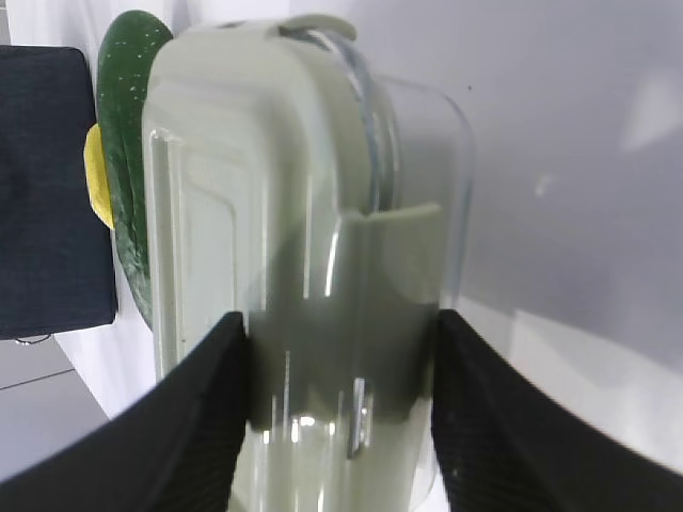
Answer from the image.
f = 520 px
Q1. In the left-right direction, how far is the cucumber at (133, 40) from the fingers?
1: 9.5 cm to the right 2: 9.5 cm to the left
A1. 2

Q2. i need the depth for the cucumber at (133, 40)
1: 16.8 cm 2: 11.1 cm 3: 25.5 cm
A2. 3

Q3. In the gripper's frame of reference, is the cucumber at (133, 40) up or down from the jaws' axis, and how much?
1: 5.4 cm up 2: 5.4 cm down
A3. 1

